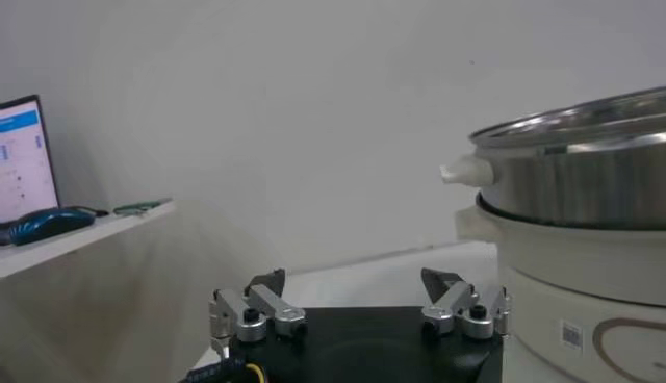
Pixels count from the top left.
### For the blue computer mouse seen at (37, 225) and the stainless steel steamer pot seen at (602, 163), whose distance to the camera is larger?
the blue computer mouse

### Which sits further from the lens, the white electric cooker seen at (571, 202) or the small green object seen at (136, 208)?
the small green object

